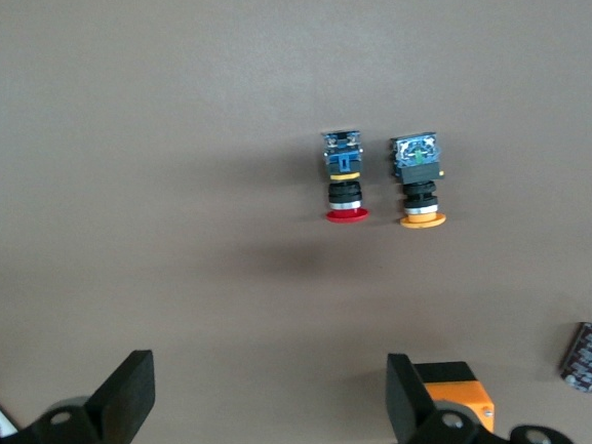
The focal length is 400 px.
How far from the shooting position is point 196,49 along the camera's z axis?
338mm

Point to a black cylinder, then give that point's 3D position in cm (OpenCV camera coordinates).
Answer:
(590, 357), at (28.3, 13.0, 37.6)

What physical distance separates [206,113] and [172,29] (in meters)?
0.07

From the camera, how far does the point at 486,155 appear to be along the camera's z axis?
1.153ft

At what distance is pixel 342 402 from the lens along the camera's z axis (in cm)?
42.9

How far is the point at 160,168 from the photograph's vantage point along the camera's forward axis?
36.8cm

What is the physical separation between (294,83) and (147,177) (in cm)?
16.1

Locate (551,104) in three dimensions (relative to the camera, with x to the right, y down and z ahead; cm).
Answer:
(22.1, -10.2, 33.7)

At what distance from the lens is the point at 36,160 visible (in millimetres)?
371

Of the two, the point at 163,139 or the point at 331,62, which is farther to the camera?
the point at 163,139

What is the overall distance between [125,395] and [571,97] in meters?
0.39

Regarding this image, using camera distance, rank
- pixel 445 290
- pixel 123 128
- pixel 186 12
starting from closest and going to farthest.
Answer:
pixel 186 12
pixel 123 128
pixel 445 290

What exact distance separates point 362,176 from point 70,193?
0.28m

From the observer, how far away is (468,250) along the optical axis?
376mm

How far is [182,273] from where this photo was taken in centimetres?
39.6

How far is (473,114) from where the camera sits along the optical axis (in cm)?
34.2

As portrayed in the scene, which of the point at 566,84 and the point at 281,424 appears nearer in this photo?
the point at 566,84

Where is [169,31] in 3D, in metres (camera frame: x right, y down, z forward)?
(-0.107, -0.162, 0.335)
